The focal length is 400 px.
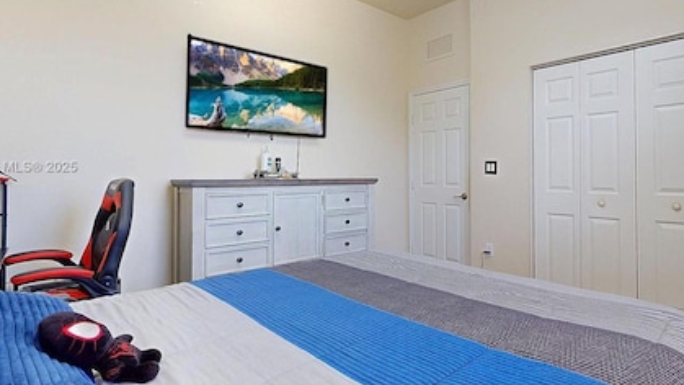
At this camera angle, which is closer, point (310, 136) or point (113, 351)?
point (113, 351)

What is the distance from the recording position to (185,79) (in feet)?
10.3

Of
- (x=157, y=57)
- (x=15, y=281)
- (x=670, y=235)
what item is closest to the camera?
(x=15, y=281)

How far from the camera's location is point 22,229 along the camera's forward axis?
267cm

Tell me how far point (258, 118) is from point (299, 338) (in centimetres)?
268

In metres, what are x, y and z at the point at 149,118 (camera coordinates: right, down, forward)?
(-1.34, -0.54, 3.02)

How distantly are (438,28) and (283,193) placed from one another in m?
2.47

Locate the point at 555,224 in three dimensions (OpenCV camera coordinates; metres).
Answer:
(1.74, 0.25, 3.06)

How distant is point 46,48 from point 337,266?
7.62 ft

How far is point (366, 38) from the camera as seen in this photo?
414 centimetres

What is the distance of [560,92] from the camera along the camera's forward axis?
297cm

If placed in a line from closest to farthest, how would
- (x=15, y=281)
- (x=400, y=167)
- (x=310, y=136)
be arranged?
(x=15, y=281) → (x=310, y=136) → (x=400, y=167)

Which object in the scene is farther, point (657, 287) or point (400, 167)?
point (400, 167)

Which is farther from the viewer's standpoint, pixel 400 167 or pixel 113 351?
pixel 400 167

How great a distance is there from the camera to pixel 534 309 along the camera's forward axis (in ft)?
3.95

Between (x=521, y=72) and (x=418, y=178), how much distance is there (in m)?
1.60

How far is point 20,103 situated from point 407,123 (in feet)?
10.7

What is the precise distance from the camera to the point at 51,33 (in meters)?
2.68

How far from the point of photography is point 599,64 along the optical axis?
272cm

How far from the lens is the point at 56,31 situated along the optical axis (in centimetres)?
269

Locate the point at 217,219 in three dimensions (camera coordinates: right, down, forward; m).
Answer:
(-0.82, 0.17, 2.92)

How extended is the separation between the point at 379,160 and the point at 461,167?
0.88m

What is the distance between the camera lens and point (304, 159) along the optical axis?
3.77 m
